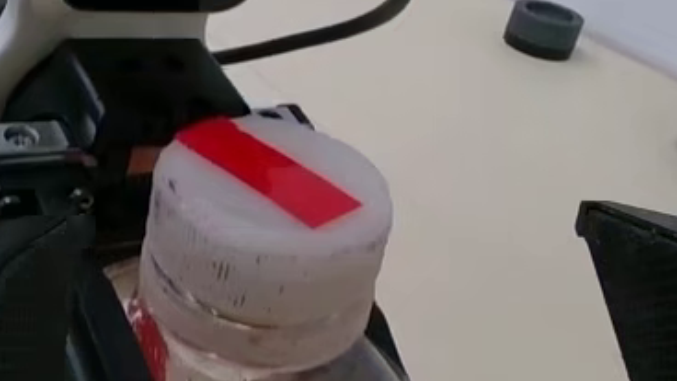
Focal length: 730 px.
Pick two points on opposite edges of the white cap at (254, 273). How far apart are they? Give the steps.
True size ≈ 4.2 cm
Edges: (234, 359), (290, 123)
Size in the image = sqrt((290 - 234)^2 + (359 - 123)^2) = 243 px
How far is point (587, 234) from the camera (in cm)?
10.1
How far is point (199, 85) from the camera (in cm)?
16.7
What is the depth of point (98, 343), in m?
0.124
